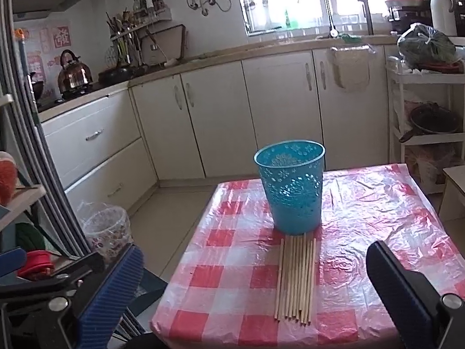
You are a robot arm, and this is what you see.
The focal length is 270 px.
* **the blue perforated bucket at pixel [290, 167] maximum length:** 19.2 centimetres
* **the blue perforated bucket at pixel [290, 167] measured width:** 10.9 centimetres
* **distance between the blue perforated bucket at pixel [290, 167] and the red-and-white checked cover at pixel [214, 316]:** 27.4 centimetres
